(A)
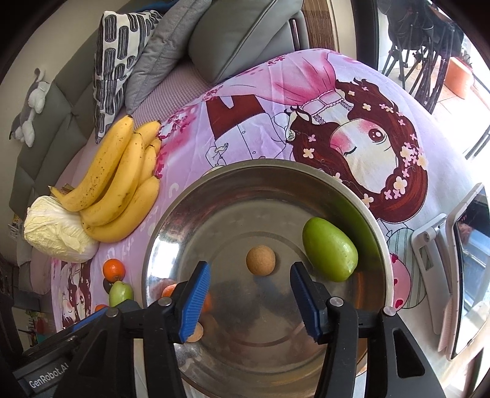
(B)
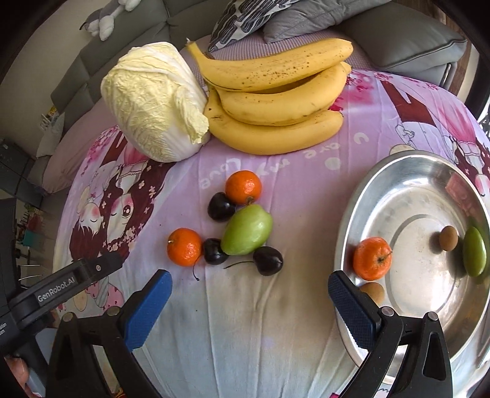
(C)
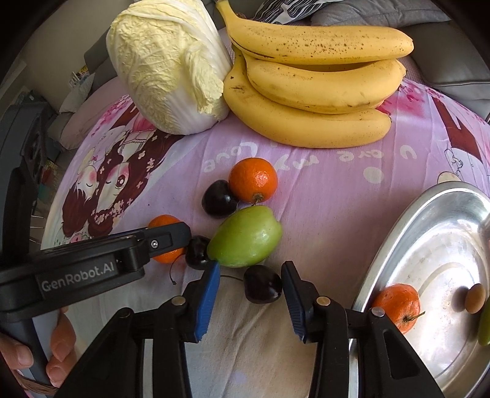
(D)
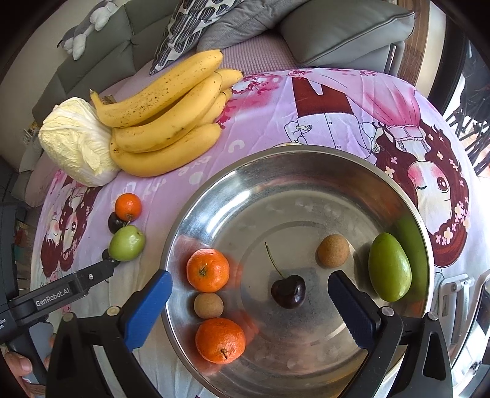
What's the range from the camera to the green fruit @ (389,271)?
108 millimetres
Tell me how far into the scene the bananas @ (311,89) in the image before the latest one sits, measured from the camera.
114 millimetres
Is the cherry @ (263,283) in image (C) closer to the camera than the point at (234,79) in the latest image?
yes
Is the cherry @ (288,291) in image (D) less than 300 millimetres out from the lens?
yes
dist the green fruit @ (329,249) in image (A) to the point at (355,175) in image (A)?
84 millimetres
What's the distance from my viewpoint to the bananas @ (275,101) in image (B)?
166 millimetres
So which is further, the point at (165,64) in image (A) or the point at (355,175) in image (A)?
the point at (165,64) in image (A)
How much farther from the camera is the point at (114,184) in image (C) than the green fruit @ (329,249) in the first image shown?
99 millimetres
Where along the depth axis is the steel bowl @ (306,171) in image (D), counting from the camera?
167 millimetres
